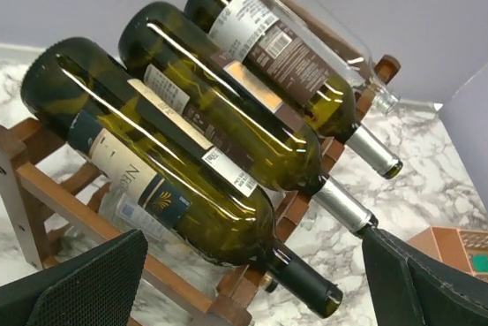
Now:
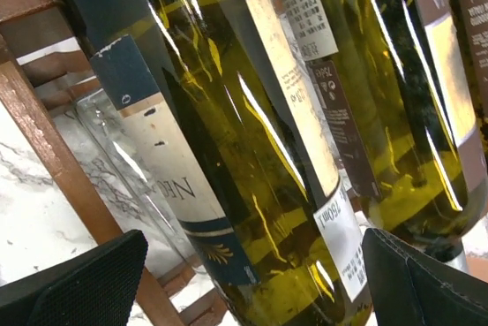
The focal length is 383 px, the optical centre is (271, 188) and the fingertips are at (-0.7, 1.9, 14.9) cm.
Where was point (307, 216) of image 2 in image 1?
[199, 160]
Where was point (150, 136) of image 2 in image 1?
[106, 152]
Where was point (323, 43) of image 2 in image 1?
[182, 98]
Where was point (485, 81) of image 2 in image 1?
[287, 88]
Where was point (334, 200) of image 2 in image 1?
[212, 151]
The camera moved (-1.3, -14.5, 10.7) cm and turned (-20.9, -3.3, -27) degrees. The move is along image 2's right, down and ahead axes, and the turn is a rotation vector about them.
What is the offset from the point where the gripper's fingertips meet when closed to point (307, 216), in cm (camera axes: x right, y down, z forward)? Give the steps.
Same point in image 1: (199, 160)
Lens distortion: small
With the camera's turn undone = (199, 160) rotated by (20.9, 3.3, 27) degrees = (272, -14)
Parallax in y = -14 − 216 = -230 px
Pixels from centre = -14 − 188 = -202 px
Depth = (focal length × move down − pixels from centre × move ahead) / parallax = (383 × (-14.5) − (-202) × 10.7) / (-230) = (-5553.5 − (-2161.4)) / (-230) = -3392.1 / (-230) = 14.7 cm
Right of the camera = (x − centre x) × depth / focal length = (307 − 271) × 14.7 / 383 = 1.4 cm
Down from the camera = (y − centre y) × depth / focal length = (216 − 188) × 14.7 / 383 = 1.1 cm
From the fingertips = (right, down, depth) − fingertips = (1.4, 1.1, 14.7) − (-0.7, 1.9, 14.9) = (2.1, -0.8, -0.2) cm
Between the fingers? maybe
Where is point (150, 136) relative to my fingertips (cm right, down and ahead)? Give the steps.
Same point in image 1: (106, 152)
Lens distortion: small
With the camera's turn undone = (106, 152) rotated by (20.9, 3.3, 27) degrees = (182, -72)
Parallax in y = -72 − 136 = -208 px
Pixels from centre = -72 − 188 = -260 px
Depth = (focal length × move down − pixels from centre × move ahead) / parallax = (383 × (-14.5) − (-260) × 10.7) / (-208) = (-5553.5 − (-2782)) / (-208) = -2771.5 / (-208) = 13.3 cm
Right of the camera = (x − centre x) × depth / focal length = (150 − 271) × 13.3 / 383 = -4.2 cm
Down from the camera = (y − centre y) × depth / focal length = (136 − 188) × 13.3 / 383 = -1.8 cm
From the fingertips = (right, down, depth) − fingertips = (-4.2, -1.8, 13.3) − (-0.7, 1.9, 14.9) = (-3.5, -3.7, -1.6) cm
Between the fingers? no
